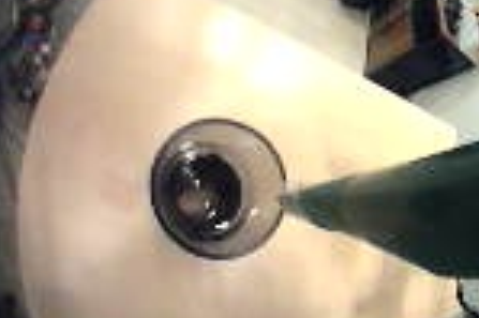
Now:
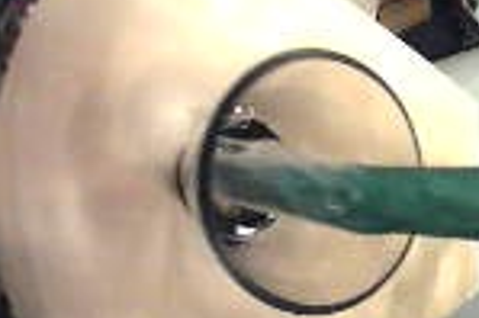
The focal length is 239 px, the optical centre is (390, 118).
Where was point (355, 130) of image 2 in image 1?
[260, 162]
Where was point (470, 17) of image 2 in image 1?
[451, 44]
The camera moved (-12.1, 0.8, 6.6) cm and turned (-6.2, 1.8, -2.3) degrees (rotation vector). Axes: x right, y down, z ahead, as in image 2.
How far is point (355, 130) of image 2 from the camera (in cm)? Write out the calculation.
Same point in image 1: (260, 162)
Lens distortion: too large to triangulate
Depth by eye ≈ 16.6 cm
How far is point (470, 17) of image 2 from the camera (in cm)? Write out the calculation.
Same point in image 1: (451, 44)
Lens distortion: too large to triangulate
Depth by eye ≈ 134.5 cm
